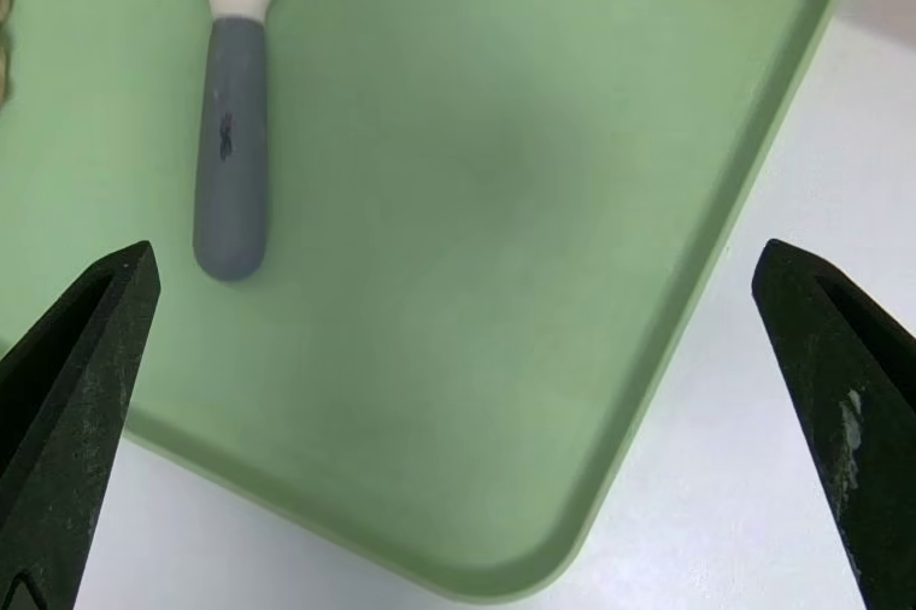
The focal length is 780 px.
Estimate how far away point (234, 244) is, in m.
0.25
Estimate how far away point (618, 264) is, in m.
0.26
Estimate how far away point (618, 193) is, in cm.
25.9
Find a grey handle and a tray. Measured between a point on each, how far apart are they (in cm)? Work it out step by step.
Grey handle: pixel (232, 142), depth ≈ 24.7 cm
Tray: pixel (548, 16), depth ≈ 26.2 cm
Gap across the image ≈ 11.3 cm
Depth gap = 26.2 − 24.7 = 1.5 cm
Distance = √(gap across the image² + depth gap²) = √(11.3² + 1.5²) = 11.4 cm
